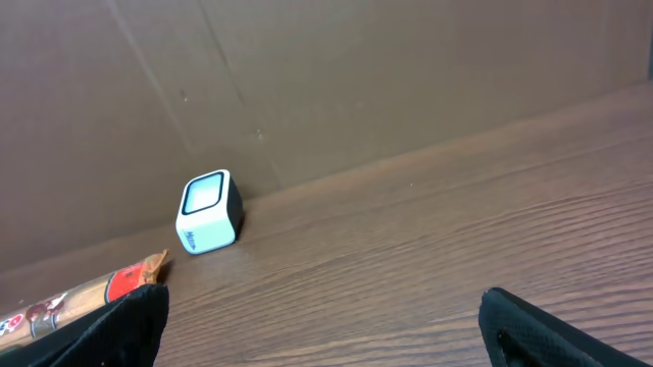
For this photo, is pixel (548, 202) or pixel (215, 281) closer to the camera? pixel (548, 202)
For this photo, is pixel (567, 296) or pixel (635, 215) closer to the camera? pixel (567, 296)
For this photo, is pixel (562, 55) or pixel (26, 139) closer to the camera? pixel (562, 55)
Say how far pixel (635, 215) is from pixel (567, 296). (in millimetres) 130
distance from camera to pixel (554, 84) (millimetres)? 559
